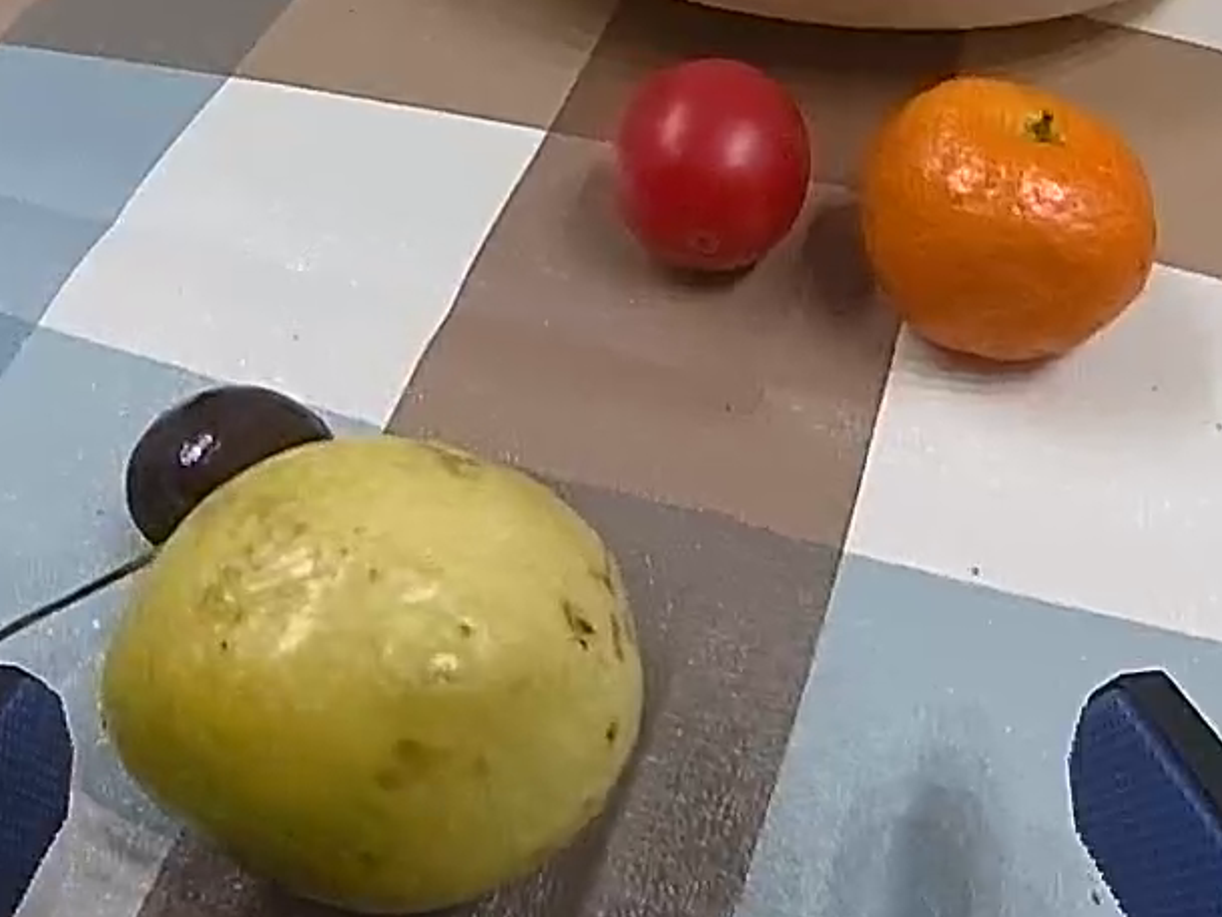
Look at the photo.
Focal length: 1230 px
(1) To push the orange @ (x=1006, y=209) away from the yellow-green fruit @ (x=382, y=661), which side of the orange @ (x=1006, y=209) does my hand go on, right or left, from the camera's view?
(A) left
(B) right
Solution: A
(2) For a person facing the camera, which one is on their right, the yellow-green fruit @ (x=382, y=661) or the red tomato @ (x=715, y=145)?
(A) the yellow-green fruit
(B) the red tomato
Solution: A
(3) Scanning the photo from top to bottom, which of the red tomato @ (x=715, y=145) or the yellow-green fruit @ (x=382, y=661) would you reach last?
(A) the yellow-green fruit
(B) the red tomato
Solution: A
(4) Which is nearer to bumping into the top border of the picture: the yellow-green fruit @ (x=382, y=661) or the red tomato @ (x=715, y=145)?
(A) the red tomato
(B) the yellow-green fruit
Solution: A
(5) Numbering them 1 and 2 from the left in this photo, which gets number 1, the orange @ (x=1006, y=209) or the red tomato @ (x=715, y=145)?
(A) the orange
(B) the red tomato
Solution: B
